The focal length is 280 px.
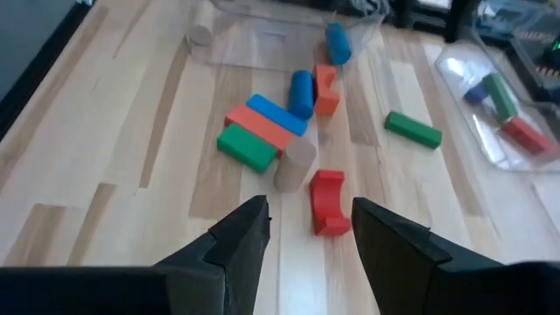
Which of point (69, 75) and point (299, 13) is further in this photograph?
point (299, 13)

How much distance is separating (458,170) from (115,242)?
40.0 cm

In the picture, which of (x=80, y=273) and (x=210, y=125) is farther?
(x=210, y=125)

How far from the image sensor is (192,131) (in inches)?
12.51

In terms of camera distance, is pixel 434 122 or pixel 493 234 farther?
pixel 434 122

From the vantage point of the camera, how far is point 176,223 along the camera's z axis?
10.31 inches

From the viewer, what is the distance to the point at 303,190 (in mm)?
307

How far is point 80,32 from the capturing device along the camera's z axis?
1.187 feet

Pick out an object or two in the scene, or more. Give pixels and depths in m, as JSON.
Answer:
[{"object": "red arch block", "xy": [328, 201], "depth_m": 0.295}]

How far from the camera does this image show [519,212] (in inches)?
13.89

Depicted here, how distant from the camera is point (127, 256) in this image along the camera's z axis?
0.783 ft

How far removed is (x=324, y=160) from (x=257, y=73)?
0.510 feet

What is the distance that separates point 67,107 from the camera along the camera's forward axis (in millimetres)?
301

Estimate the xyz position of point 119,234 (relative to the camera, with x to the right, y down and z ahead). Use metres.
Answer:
(-0.145, 0.066, 0.247)

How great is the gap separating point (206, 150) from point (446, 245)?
0.274 m

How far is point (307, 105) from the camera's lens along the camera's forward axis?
337mm

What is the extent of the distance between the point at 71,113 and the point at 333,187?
289 mm

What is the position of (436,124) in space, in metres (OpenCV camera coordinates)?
(0.218, -0.049, 0.407)
